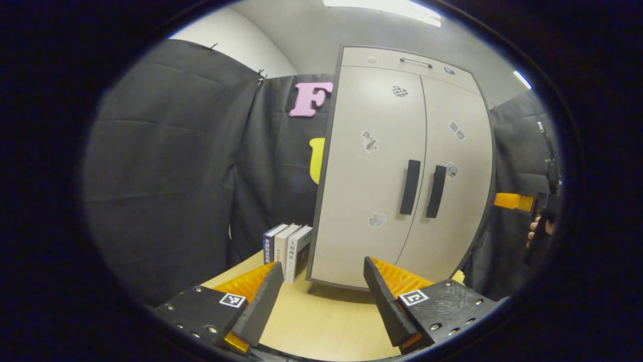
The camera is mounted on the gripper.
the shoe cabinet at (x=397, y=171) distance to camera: 384 mm
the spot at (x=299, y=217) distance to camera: 949 mm
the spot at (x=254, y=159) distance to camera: 963 mm
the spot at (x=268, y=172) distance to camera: 975 mm
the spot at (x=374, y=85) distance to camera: 385 mm
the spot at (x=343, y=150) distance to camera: 420 mm
